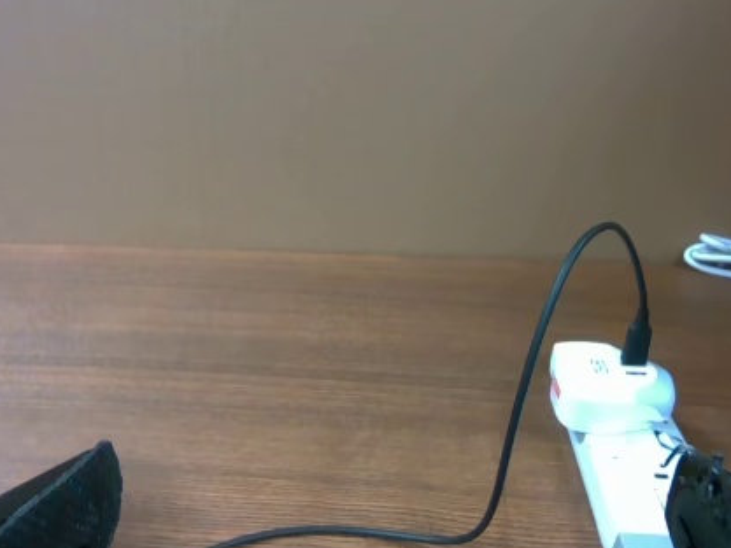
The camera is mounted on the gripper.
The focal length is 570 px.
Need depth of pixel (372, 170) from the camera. Approx. 607 millimeters
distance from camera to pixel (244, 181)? Approx. 623 millimeters
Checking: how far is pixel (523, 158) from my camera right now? Approx. 588 millimeters
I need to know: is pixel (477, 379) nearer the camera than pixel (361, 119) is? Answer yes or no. Yes
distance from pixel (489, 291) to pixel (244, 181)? Approx. 287 millimeters
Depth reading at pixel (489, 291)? Approx. 564 millimeters
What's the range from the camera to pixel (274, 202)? Approx. 631 millimeters
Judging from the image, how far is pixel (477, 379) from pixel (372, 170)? Approx. 270 millimeters
